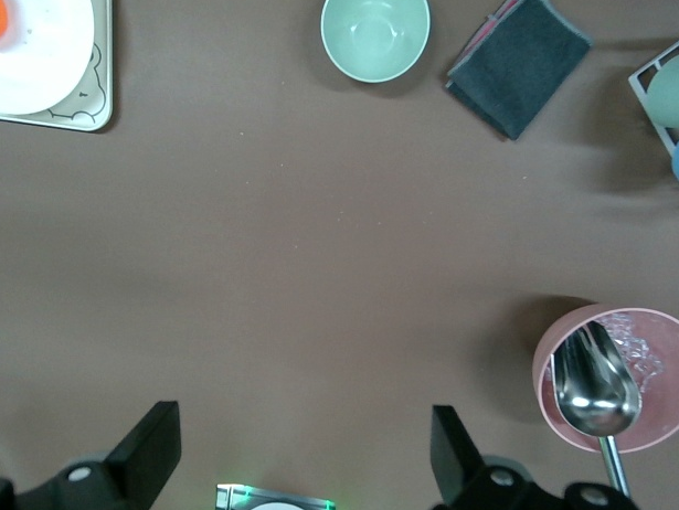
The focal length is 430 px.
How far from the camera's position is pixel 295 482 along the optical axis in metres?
0.681

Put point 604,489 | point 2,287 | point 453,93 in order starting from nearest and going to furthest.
1. point 604,489
2. point 453,93
3. point 2,287

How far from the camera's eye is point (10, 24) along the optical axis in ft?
1.763

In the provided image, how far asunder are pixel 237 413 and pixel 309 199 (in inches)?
13.80

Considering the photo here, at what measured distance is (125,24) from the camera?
0.534 metres

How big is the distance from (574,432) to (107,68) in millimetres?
770

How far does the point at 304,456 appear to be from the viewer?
2.197 feet

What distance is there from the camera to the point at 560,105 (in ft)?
1.759

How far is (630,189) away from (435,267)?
0.890 feet

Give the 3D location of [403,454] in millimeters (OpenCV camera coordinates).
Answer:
(100, 311, 661)

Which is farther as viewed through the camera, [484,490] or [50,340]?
[50,340]

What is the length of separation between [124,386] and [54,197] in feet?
0.980

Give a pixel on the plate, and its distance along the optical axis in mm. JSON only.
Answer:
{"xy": [41, 52], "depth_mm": 543}

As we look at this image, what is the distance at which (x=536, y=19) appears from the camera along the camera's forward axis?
503 millimetres

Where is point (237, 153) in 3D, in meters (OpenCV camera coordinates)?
(-0.135, -0.134, 0.566)

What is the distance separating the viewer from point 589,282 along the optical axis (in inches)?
23.09

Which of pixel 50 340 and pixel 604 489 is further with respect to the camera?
pixel 50 340

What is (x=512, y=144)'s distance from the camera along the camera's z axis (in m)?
0.549
